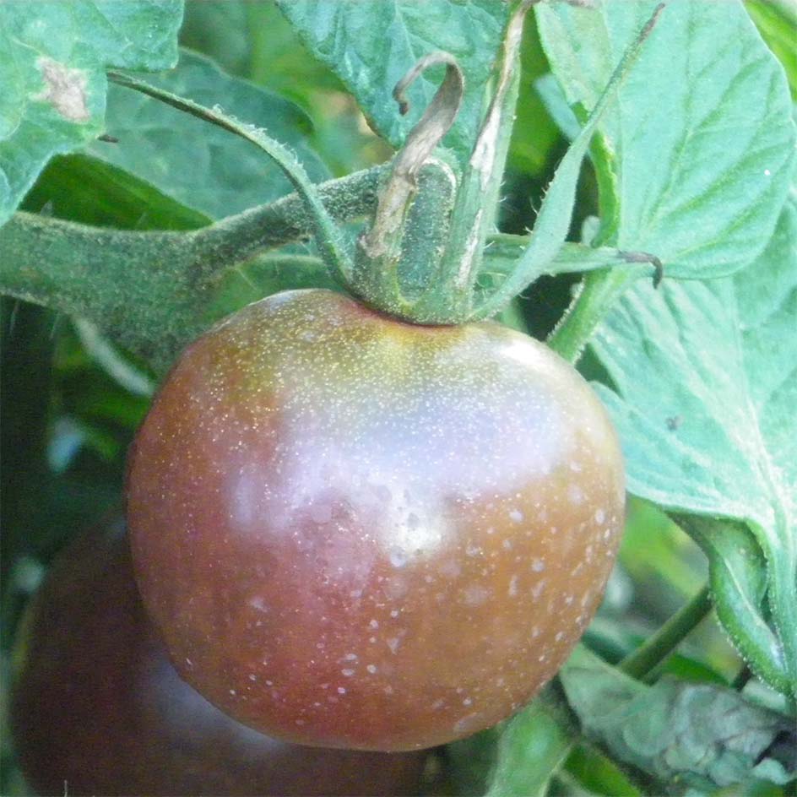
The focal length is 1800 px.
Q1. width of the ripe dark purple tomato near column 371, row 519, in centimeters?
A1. about 5.8 centimeters

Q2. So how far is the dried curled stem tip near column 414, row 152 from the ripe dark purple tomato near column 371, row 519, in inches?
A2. about 1.7 inches

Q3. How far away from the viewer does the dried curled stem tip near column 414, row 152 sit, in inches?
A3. about 8.3 inches

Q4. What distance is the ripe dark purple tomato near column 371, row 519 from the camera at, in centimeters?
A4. about 20.6 centimeters

